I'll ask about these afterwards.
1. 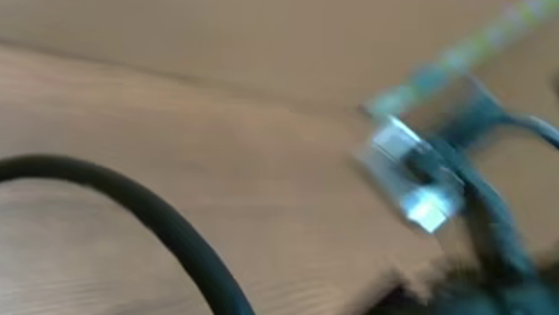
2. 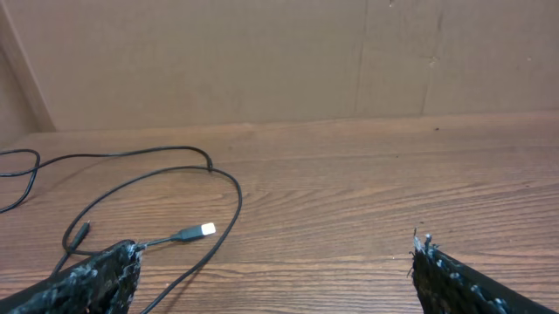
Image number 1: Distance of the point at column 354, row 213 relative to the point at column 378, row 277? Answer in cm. Best guess: 9.4 cm.
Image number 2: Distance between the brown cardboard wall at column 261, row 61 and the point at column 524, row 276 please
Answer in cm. About 50.5 cm.
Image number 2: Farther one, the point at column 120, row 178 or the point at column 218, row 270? My answer is the point at column 120, row 178.
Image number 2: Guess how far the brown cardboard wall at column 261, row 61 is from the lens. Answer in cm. It's roughly 56.6 cm from the lens.
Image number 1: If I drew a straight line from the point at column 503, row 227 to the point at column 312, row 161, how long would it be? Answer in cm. Estimated: 56.8 cm.
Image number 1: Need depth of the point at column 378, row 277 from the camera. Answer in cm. About 73.2 cm from the camera.
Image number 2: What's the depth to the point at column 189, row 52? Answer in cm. Depth: 55.5 cm.
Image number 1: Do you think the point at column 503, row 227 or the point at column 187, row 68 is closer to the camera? It's the point at column 503, row 227.
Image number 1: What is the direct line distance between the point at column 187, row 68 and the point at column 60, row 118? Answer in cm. Around 17.5 cm, point to point.
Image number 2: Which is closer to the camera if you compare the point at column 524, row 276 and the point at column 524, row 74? Should be the point at column 524, row 276.
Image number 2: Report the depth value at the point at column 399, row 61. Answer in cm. It's roughly 57.0 cm from the lens.
